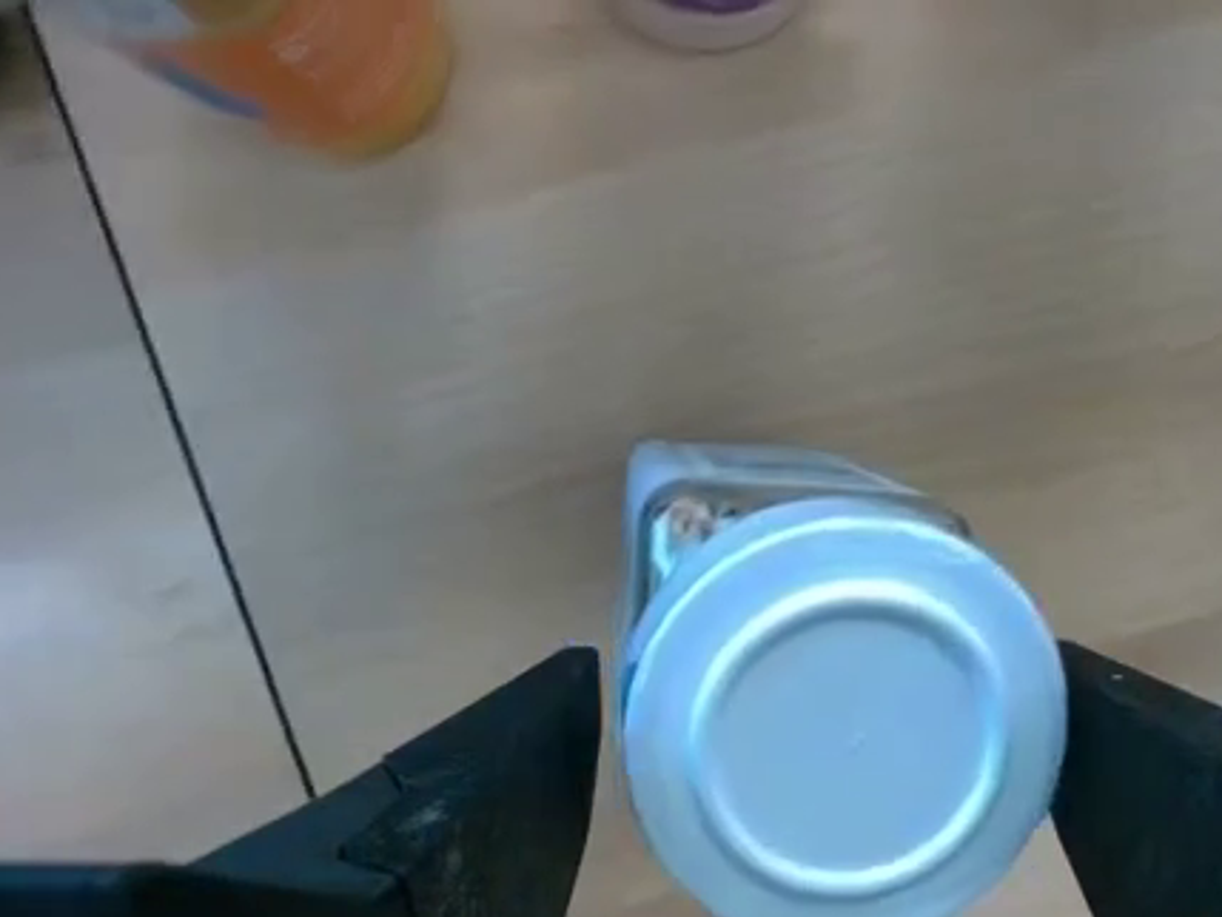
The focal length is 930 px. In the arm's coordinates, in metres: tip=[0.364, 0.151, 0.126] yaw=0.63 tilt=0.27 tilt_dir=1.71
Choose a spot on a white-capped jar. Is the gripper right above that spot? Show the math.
White-capped jar: pixel (841, 721)
Going straight down, the gripper lands at: (803, 680)
Error right in the image ≈ -0.001 m
Error up in the image ≈ 0.002 m
Image right, in the arm's axes = (cos(yaw), sin(yaw)) = (cos(0.63), sin(0.63)) = (0.808, 0.589)
Image up, in the arm's axes = (-sin(yaw), cos(yaw)) = (-0.589, 0.808)
Move = error right · image right + error up · image up = -0.001 · (0.808, 0.589) + 0.002 · (-0.589, 0.808) = (-0.002, 0.001) m
New position = tip + move = (0.364, 0.151) + (-0.002, 0.001) = (0.362, 0.152) m
Distance to move = √((-0.002)² + 0.001²) = 0.002 m
Lined up (within 0.02 m)? 0.002 < 0.02, so yes
